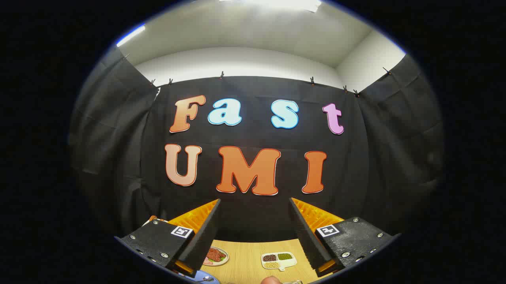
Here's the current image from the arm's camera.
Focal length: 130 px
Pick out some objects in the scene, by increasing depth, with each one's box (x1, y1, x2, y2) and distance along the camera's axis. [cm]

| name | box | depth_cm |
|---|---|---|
| orange letter | [216, 146, 281, 195] | 70.5 |
| orange letter | [302, 151, 327, 194] | 72.4 |
| orange letter | [165, 144, 202, 186] | 72.6 |
| orange letter | [169, 95, 206, 133] | 76.6 |
| blue letter | [271, 99, 299, 129] | 78.3 |
| blue letter | [208, 98, 242, 126] | 78.6 |
| pink letter | [323, 103, 344, 135] | 82.4 |

